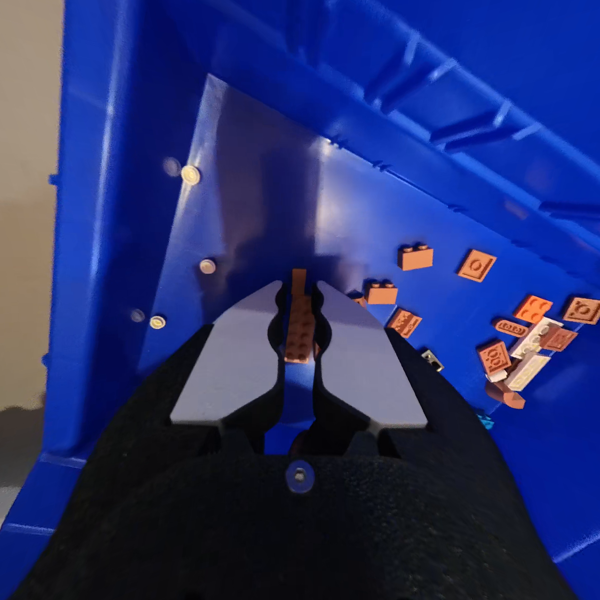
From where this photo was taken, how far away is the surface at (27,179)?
11.9 cm
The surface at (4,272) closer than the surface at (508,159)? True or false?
False
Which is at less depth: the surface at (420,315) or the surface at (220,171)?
The surface at (220,171)
